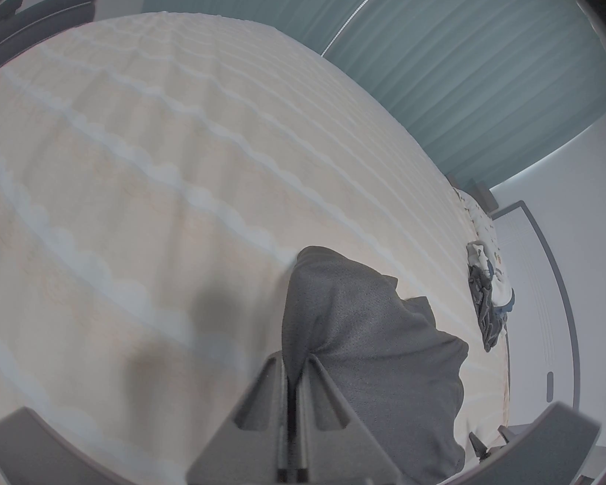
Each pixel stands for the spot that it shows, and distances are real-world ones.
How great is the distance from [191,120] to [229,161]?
0.059 m

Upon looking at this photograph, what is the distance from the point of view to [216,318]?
95 millimetres

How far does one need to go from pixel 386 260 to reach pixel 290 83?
0.357 m

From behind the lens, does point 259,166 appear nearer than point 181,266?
No

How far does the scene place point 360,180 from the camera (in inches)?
10.45

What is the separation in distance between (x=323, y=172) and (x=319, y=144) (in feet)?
0.191

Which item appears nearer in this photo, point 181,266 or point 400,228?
point 181,266

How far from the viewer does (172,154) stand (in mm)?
119

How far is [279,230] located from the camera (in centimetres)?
14.7

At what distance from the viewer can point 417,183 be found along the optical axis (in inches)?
18.90

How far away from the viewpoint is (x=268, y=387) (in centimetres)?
6.0

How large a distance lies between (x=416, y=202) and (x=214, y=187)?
41.1 centimetres

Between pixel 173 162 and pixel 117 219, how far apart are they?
0.059 m

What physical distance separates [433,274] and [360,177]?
0.207 meters

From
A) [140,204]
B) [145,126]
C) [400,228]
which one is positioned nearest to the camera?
[140,204]

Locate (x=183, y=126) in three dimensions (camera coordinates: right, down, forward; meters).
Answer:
(-0.101, -0.102, 0.135)

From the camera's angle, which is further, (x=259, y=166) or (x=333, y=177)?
(x=333, y=177)

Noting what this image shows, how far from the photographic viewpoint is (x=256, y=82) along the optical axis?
0.782 feet

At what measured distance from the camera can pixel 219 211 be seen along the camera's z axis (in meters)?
0.124

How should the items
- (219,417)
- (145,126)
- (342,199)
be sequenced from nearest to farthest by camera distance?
1. (219,417)
2. (145,126)
3. (342,199)

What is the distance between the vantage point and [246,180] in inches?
5.87

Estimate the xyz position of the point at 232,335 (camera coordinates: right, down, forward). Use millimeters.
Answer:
(-39, 52, 95)

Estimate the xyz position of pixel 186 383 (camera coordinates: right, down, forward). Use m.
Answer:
(-0.058, 0.070, 0.071)
